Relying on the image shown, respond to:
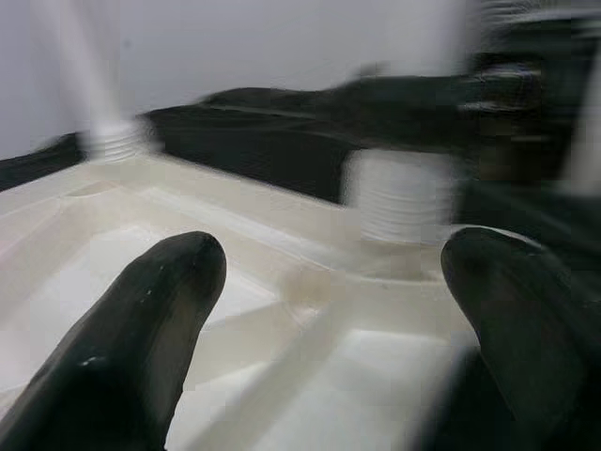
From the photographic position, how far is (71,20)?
293 mm

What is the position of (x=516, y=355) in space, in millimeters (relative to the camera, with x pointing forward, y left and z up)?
(72, -41, -25)

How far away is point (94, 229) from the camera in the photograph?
0.897ft

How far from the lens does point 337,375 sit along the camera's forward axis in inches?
6.47

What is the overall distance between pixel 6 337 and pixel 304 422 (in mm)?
159

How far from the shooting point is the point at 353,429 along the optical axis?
0.470ft

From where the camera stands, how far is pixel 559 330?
0.201 ft

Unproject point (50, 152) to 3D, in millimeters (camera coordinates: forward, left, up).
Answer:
(439, 292, 82)

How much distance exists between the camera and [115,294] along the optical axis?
0.211 feet

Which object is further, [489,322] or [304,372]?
[304,372]

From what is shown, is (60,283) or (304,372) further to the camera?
(60,283)

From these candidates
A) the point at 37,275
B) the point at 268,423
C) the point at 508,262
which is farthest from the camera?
the point at 37,275

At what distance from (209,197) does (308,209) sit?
88 millimetres

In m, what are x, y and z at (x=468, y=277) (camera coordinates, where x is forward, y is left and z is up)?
(0.088, -0.039, -0.013)

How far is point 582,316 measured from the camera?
0.060m

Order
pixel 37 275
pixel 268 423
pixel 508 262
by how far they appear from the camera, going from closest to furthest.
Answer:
pixel 508 262 → pixel 268 423 → pixel 37 275

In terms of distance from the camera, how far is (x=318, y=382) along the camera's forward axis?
0.530ft

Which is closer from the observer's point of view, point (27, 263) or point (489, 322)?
point (489, 322)

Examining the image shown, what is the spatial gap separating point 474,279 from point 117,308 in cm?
7.3

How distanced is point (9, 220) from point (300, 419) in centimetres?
25.0

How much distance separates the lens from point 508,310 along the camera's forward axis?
0.242ft

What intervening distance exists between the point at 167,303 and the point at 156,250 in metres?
0.016

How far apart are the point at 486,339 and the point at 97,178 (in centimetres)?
32.2
